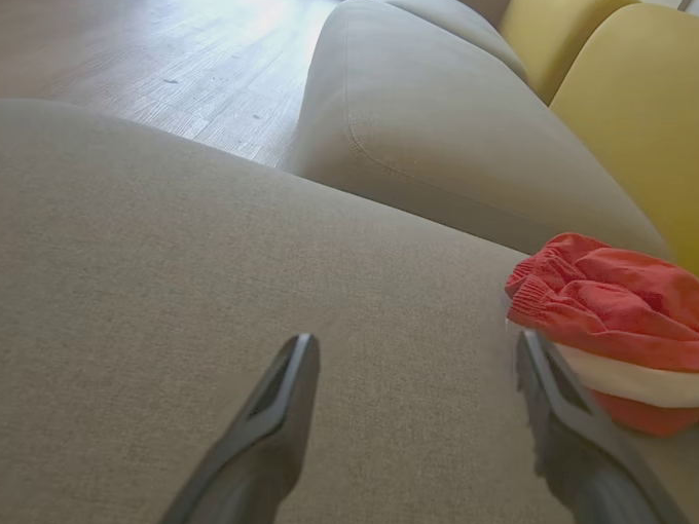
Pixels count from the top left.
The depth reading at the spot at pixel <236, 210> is 0.326 m.
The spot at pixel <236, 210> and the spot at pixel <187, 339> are 0.117 m apart.
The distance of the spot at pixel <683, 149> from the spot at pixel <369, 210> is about 0.743 m.
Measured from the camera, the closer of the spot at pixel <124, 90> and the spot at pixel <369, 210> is the spot at pixel <369, 210>.
